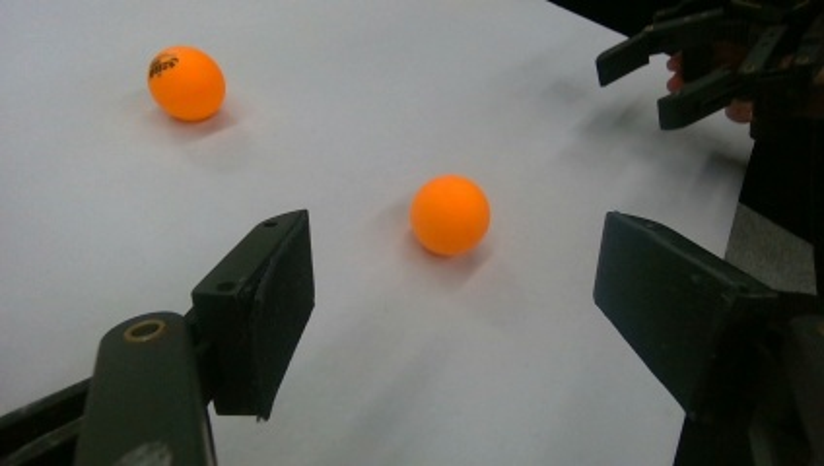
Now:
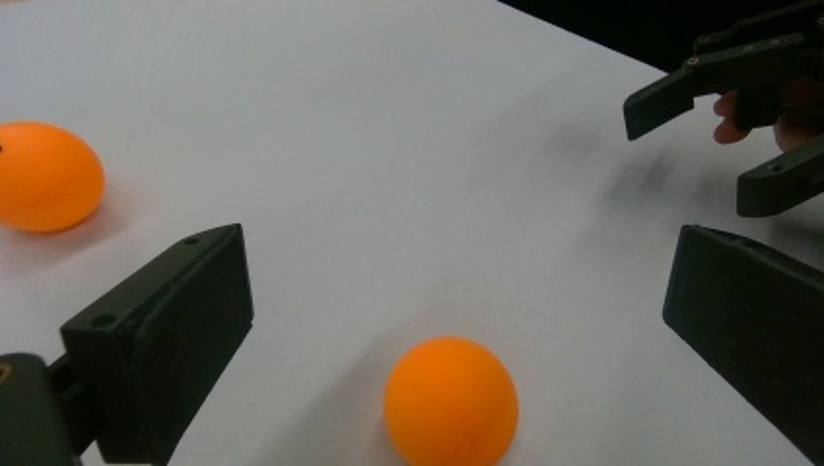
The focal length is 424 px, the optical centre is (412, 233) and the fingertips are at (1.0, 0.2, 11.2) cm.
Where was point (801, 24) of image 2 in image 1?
[722, 1]
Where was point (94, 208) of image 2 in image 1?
[218, 108]
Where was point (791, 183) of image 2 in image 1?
[691, 104]
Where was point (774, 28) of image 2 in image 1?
[705, 4]
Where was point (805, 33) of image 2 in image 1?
[724, 8]
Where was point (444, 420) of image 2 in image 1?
[447, 216]
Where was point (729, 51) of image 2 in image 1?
[674, 21]
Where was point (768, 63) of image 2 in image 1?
[700, 29]
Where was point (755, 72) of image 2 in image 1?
[691, 37]
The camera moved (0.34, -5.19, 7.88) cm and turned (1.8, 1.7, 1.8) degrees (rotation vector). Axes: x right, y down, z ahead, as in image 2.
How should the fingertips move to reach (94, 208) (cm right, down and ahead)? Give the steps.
Same point in image 1: (218, 108)
Lens distortion: small
Without the rotation = (218, 108) rotated by (-1.8, -1.7, -1.8) degrees = (201, 127)
Parallax in x = 201 - 94 = 107 px
Pixels from centre = 201 - 412 = -211 px
Depth = (focal length * move right - pixels from centre * move ahead) / parallax = (424 * 0.34 - (-211) * 7.88) / 107 = (144.16 - (-1662.68)) / 107 = 1806.84 / 107 = 16.9 cm
Right of the camera ≈ -12.9 cm
Down from the camera ≈ -1.0 cm
From the fingertips = (right, down, depth) - fingertips = (-12.9, -1.0, 16.9) - (1.0, 0.2, 11.2) = (-13.9, -1.2, 5.7) cm
Between the fingers? no
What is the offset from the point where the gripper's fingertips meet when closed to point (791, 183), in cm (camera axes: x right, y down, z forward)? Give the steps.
Same point in image 1: (691, 104)
Lens distortion: small
Without the rotation = (691, 104) rotated by (-1.8, -1.7, -1.8) degrees = (667, 112)
Parallax in x = 667 - 791 = -124 px
Pixels from centre = 667 - 412 = 255 px
Depth = (focal length * move right - pixels from centre * move ahead) / parallax = (424 * 0.34 - 255 * 7.88) / (-124) = (144.16 - 2009.4) / (-124) = -1865.24 / (-124) = 15.0 cm
Right of the camera ≈ 13.6 cm
Down from the camera ≈ -1.8 cm
From the fingertips = (right, down, depth) - fingertips = (13.6, -1.8, 15.0) - (1.0, 0.2, 11.2) = (12.6, -2.0, 3.8) cm
Between the fingers? no
